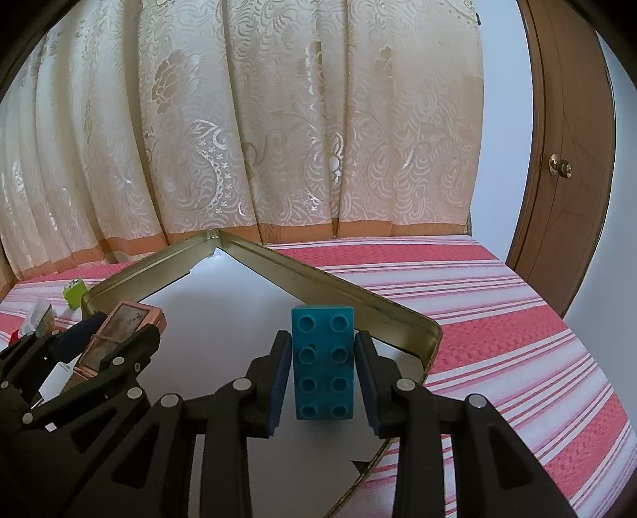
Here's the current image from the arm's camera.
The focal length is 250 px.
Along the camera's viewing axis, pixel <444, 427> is 0.062m out.
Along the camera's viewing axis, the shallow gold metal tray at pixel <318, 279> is 0.213m out.
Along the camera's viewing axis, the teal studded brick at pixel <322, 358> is 0.116m out.
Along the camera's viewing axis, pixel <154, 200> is 0.300m out.
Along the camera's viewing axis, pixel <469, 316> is 0.230m out.
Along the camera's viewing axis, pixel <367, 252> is 0.344m out.
